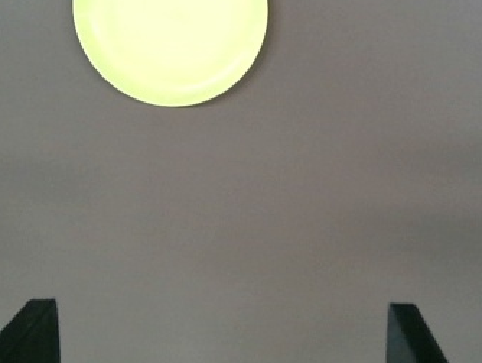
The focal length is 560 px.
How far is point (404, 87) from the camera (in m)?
0.551
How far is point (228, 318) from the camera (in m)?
0.611
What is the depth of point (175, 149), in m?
0.571
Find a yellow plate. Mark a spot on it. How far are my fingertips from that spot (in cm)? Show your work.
Where the fingertips would meet: pixel (229, 317), depth: about 16.4 cm
Yellow plate: pixel (169, 6), depth: about 53.8 cm
Forward = object depth - fingertip depth = 53.8 - 16.4 = 37.4 cm
Right of the fingertips: about -8.2 cm
Down from the fingertips: about -16.3 cm
Total distance = sqrt(forward^2 + right^2 + down^2) = sqrt(37.4^2 + (-8.2)^2 + (-16.3)^2) = 41.6 cm
